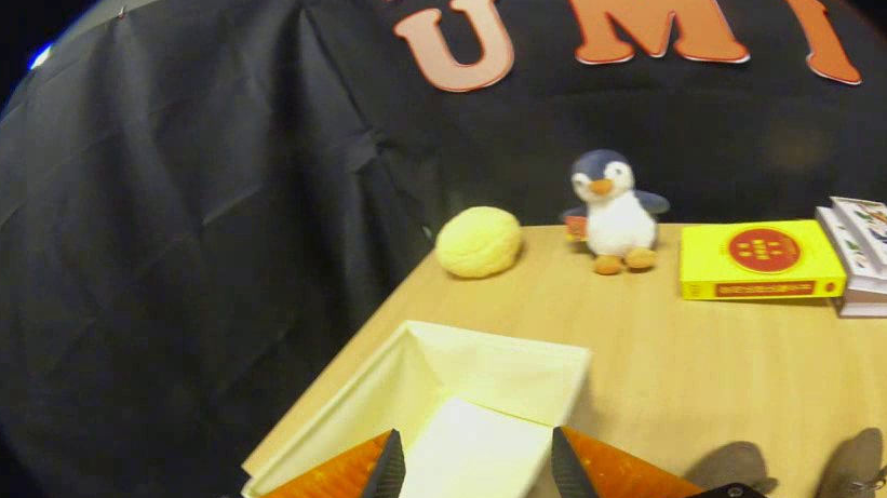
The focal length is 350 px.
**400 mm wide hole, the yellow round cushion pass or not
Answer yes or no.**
Yes.

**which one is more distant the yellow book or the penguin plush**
The penguin plush.

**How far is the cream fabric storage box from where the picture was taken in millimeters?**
291 mm.

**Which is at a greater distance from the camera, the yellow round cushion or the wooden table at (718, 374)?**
The yellow round cushion.

